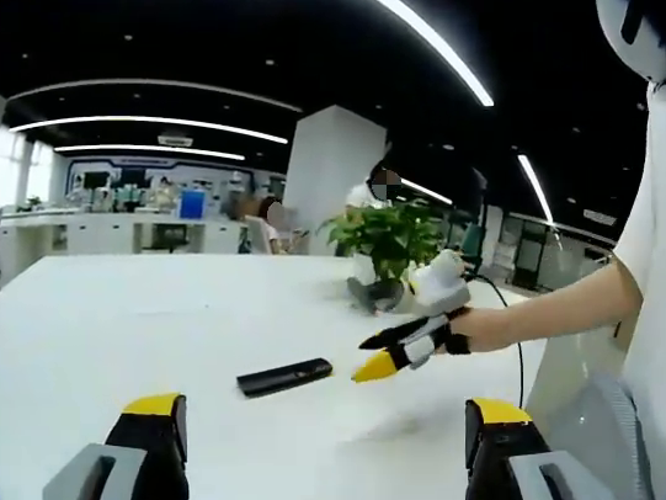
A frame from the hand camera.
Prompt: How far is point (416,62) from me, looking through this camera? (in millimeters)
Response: 1855 millimeters.

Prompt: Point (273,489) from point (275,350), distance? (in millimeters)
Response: 271 millimeters.

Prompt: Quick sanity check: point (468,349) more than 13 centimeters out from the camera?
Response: Yes.

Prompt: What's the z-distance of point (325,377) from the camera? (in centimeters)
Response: 37 centimeters.

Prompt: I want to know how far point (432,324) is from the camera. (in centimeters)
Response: 28 centimeters.

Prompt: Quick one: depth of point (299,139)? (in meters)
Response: 3.35 meters.

